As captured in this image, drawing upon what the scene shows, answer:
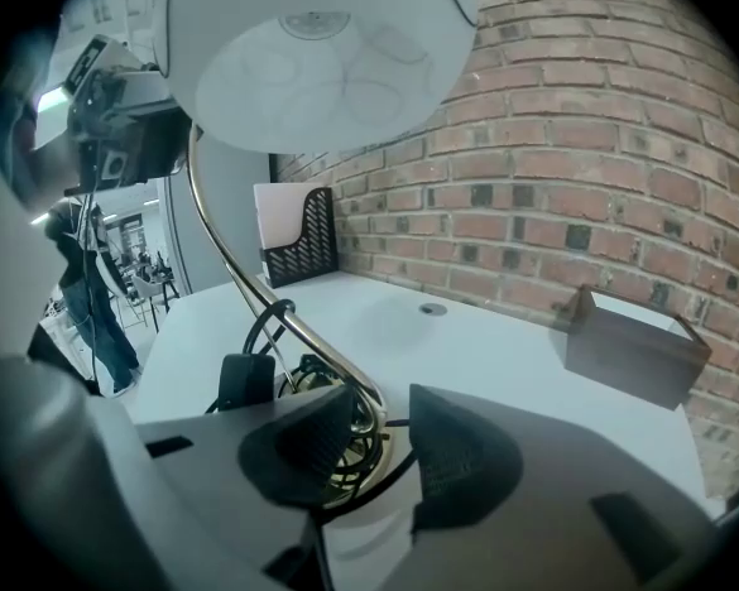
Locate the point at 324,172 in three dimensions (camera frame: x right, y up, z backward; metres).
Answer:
(-0.172, 0.453, -0.628)

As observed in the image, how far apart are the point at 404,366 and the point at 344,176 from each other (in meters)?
0.589

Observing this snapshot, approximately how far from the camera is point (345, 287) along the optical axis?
1.819 feet

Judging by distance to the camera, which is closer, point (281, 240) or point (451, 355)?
point (451, 355)

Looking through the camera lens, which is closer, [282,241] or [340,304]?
[340,304]

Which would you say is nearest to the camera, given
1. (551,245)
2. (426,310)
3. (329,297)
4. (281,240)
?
(551,245)

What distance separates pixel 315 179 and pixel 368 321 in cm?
63.7

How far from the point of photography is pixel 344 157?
0.530 meters

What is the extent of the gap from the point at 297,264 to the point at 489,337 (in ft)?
1.913

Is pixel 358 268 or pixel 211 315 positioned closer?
pixel 211 315

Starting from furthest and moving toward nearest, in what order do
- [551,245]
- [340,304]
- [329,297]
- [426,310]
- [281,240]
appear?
[281,240]
[329,297]
[340,304]
[426,310]
[551,245]

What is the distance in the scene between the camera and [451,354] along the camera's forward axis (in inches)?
10.13

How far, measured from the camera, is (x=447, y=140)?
1.007 feet

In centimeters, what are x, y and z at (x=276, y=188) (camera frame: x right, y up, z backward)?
(-29.8, 33.5, -52.9)

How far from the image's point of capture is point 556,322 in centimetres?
26.1

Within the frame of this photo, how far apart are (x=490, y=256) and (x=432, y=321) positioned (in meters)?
0.173

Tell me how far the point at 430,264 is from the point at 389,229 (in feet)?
0.494

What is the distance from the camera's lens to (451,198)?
1.147ft

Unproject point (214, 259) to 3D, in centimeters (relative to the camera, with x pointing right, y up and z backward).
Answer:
(-74.1, 16.9, -77.2)

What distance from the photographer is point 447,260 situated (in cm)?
40.2

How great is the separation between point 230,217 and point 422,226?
895 mm

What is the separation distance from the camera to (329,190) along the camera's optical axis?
622 millimetres

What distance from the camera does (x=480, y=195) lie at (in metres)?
0.305
